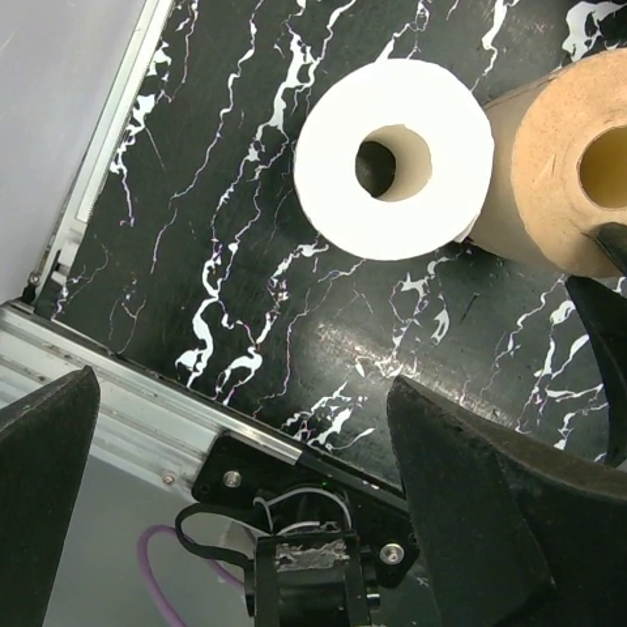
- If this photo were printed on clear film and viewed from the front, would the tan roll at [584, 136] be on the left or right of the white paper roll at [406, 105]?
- Right.
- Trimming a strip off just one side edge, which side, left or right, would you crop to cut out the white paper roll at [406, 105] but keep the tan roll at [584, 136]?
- Left.
